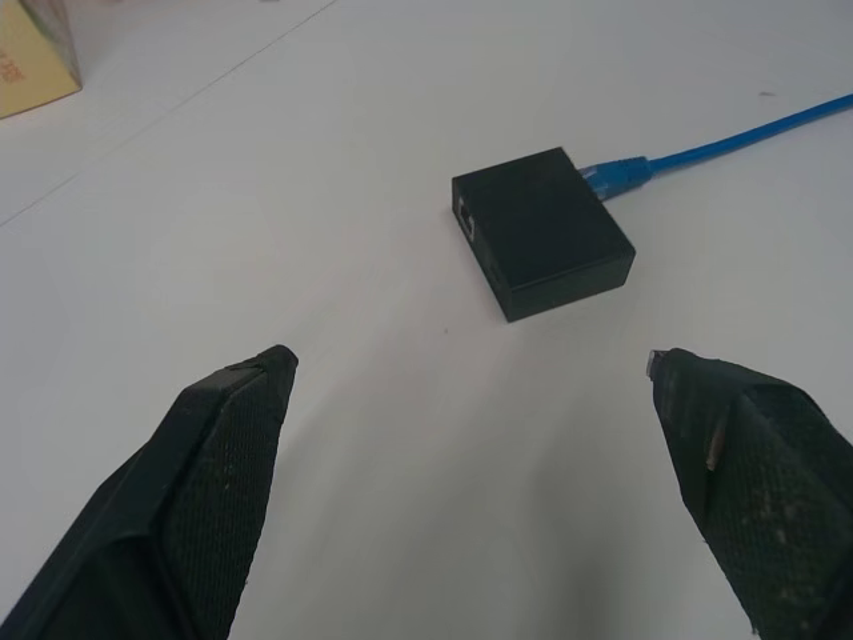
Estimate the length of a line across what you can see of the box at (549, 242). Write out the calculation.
Real size ≈ 5.5 cm
Edges: (509, 162), (578, 299)
Size in pixels = √((578 − 509)² + (299 − 162)²) = 153 px
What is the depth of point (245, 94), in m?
0.260
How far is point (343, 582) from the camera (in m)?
0.127
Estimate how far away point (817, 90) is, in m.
0.214
